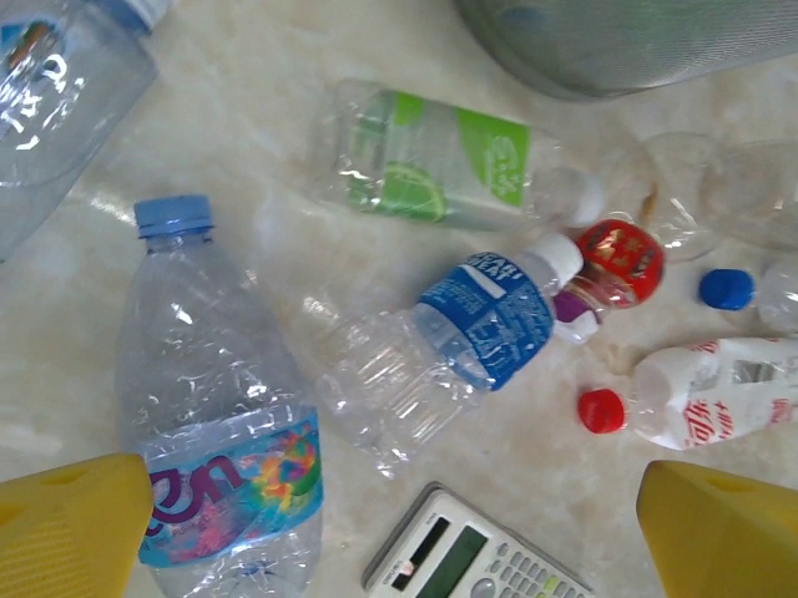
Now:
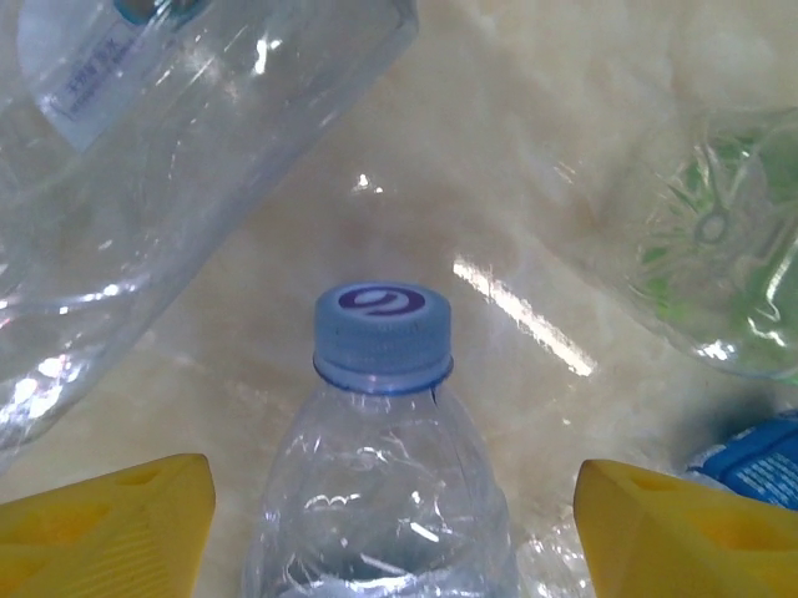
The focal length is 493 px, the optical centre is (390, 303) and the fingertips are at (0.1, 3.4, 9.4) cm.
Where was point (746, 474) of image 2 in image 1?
[436, 294]
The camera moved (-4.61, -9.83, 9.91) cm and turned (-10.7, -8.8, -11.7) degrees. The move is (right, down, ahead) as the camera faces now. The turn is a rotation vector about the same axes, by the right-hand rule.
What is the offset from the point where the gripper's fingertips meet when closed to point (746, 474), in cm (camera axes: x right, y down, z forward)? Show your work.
In image 1: (436, 294)
Lens distortion: small
Without the rotation = (436, 294) rotated by (10.7, 8.8, 11.7) degrees = (526, 218)
Shift in y = 218 - 474 = -256 px
Pixels from centre = 218 - 303 = -85 px
Depth = (focal length * move down - pixels from centre * move ahead) / shift = (493 * (-9.83) - (-85) * 9.91) / (-256) = (-4846.19 - (-842.35)) / (-256) = -4003.84 / (-256) = 15.6 cm
Right of the camera ≈ 11.4 cm
Down from the camera ≈ 5.5 cm
From the fingertips = (right, down, depth) - fingertips = (11.4, 5.5, 15.6) - (0.1, 3.4, 9.4) = (11.3, 2.1, 6.2) cm
If I closed now, would that point be between the fingertips? no
